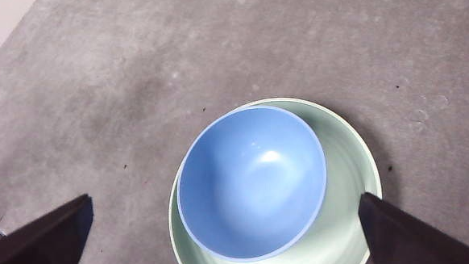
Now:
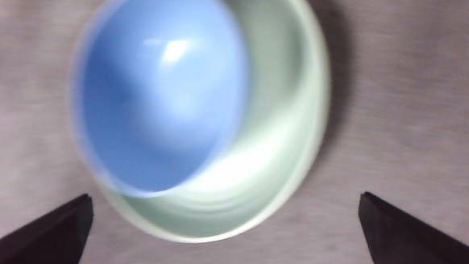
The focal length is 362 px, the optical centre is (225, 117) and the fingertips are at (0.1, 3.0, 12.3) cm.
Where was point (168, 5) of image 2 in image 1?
[270, 125]
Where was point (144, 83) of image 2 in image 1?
[229, 177]
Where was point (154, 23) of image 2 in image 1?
[254, 135]
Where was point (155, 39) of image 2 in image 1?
[249, 147]
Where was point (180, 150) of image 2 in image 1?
[249, 237]
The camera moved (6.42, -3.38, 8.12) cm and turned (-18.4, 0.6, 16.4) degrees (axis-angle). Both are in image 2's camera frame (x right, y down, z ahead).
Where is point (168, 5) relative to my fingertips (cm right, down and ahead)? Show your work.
Match in image 1: (270, 125)
Lens distortion: small
Without the rotation = (270, 125) rotated by (18.4, -0.6, -16.4) degrees = (252, -6)
Shift in x = 252 − 168 = 84 px
Pixels from centre = 252 − 225 = 27 px
Depth = (focal length × move right − pixels from centre × move ahead) ÷ shift = (362 × 6.42 − 27 × 8.12) ÷ 84 = (2324.04 − 219.24) ÷ 84 = 2104.8 ÷ 84 = 25.1 cm
Right of the camera = (x − centre x) × depth ÷ focal length = (168 − 225) × 25.1 ÷ 362 = -4.0 cm
Down from the camera = (y − centre y) × depth ÷ focal length = (5 − 117) × 25.1 ÷ 362 = -7.8 cm
From the fingertips = (right, down, depth) − fingertips = (-4.0, -7.8, 25.1) − (0.1, 3.0, 12.3) = (-4.1, -10.8, 12.8) cm
Would the fingertips close on that exact spot? no
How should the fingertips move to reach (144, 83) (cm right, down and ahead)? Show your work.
Match in image 1: (229, 177)
Lens distortion: small
Without the rotation = (229, 177) rotated by (18.4, -0.6, -16.4) degrees = (225, 58)
Shift in x = 225 − 144 = 81 px
Pixels from centre = 225 − 225 = 0 px
Depth = (focal length × move right − pixels from centre × move ahead) ÷ shift = (362 × 6.42 − 0 × 8.12) ÷ 81 = (2324.04 − 0) ÷ 81 = 2324.04 ÷ 81 = 28.7 cm
Right of the camera = (x − centre x) × depth ÷ focal length = (144 − 225) × 28.7 ÷ 362 = -6.4 cm
Down from the camera = (y − centre y) × depth ÷ focal length = (83 − 117) × 28.7 ÷ 362 = -2.7 cm
From the fingertips = (right, down, depth) − fingertips = (-6.4, -2.7, 28.7) − (0.1, 3.0, 12.3) = (-6.5, -5.7, 16.4) cm
Would the fingertips close on that exact spot? no
